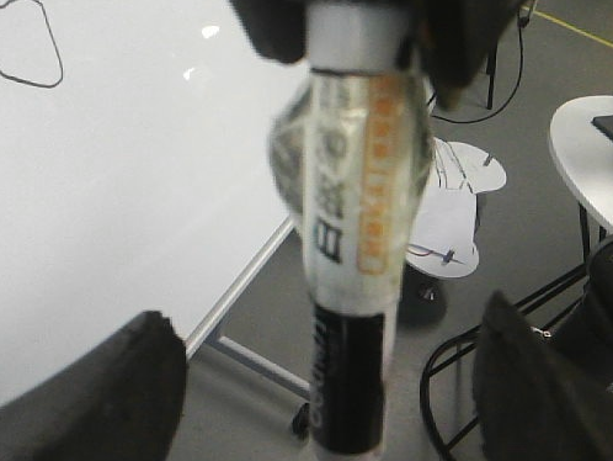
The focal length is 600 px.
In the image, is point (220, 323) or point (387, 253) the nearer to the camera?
point (387, 253)

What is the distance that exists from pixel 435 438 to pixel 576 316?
3.278ft

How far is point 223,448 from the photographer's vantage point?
123.6 centimetres

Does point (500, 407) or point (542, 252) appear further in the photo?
point (542, 252)

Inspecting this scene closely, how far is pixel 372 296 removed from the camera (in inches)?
3.65

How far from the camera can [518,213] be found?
215.4 centimetres

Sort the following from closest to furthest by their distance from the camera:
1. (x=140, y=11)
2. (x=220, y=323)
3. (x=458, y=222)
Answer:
(x=140, y=11) < (x=220, y=323) < (x=458, y=222)

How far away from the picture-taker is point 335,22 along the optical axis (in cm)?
7.8

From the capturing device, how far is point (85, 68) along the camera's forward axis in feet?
1.502

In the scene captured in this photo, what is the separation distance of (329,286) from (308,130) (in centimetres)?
2.4

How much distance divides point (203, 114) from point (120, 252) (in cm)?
15.9

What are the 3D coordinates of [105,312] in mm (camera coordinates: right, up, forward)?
(-157, -64, 483)

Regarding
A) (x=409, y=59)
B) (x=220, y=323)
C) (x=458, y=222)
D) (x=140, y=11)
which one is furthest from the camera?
(x=458, y=222)

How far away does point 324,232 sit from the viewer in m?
0.090

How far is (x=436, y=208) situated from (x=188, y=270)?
1.278 metres

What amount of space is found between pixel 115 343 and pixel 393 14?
0.065 meters

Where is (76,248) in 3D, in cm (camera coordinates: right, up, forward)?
(-16.9, -1.3, 45.5)

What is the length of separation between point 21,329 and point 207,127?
0.810 feet

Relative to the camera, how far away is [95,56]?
0.466m

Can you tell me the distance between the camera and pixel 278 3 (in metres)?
0.083

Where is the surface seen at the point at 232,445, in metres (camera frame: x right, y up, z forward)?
(-0.150, -0.434, 1.245)

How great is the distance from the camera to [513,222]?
6.921ft

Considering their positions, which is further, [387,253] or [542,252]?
[542,252]
